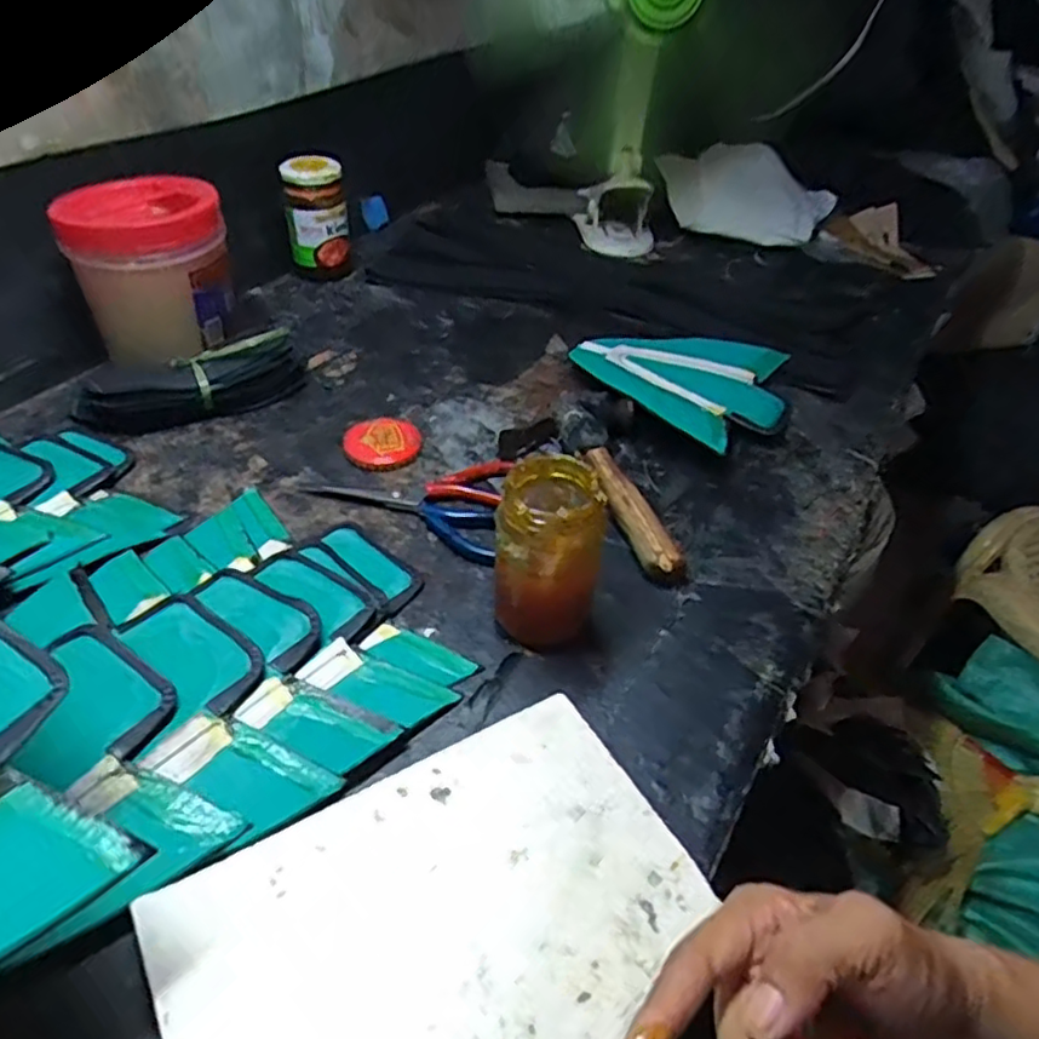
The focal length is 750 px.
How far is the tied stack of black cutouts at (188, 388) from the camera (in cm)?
60.6
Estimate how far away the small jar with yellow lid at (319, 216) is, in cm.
77.8
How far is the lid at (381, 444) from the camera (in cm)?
59.1
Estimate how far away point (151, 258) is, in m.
0.57
